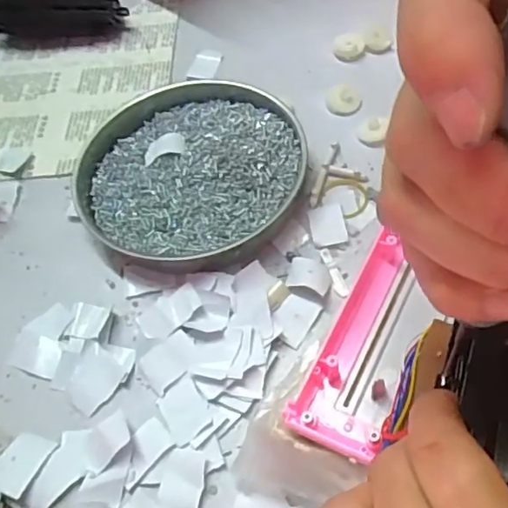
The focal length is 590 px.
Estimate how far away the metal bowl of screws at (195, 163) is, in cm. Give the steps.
Edge pixels: (74, 174), (306, 174)
True size ≈ 14.4 cm
Apparent size = 306 - 74 = 232 px
Distance from the camera = focal length * true size / apparent size = 590 * 14.4 / 232 = 36.6 cm
